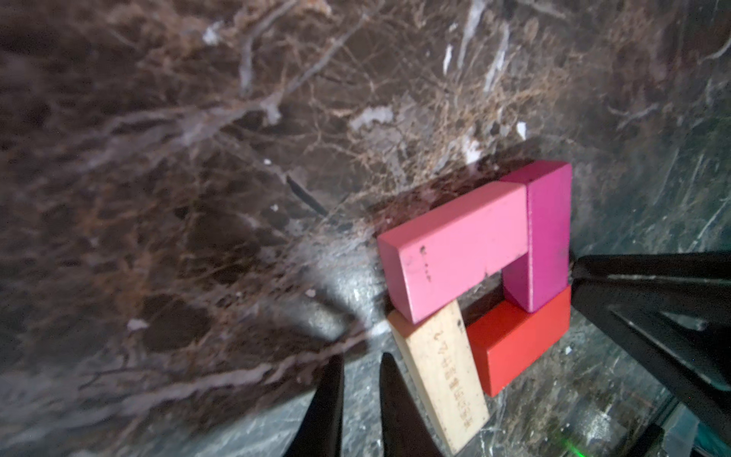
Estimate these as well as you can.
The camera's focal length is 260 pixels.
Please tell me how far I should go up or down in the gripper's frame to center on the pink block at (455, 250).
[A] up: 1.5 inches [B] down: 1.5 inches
[A]
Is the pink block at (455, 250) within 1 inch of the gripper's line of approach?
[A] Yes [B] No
[B]
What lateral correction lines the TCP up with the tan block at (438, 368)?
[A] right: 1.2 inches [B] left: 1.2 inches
[A]
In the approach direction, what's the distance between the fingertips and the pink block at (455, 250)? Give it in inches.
0.5 inches.
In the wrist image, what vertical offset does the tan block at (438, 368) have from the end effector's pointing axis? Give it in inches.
Down: 0.2 inches.
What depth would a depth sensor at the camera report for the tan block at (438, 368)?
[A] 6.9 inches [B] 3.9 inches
[B]
